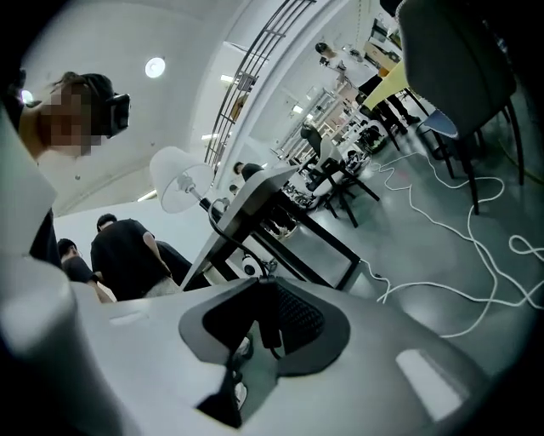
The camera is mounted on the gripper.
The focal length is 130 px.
Question: In this photo, does the spot at pixel 269,122 lie less than 5 feet from the point the shot was taken from? Format: JSON
Answer: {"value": false}

Question: In this photo, does the spot at pixel 183,146 lie less than 9.3 feet from the point the shot was taken from? Format: JSON
Answer: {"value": false}

Question: In this photo, does the spot at pixel 154,166 lie less than 0.4 feet from the point the shot was taken from? Format: JSON
Answer: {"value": false}

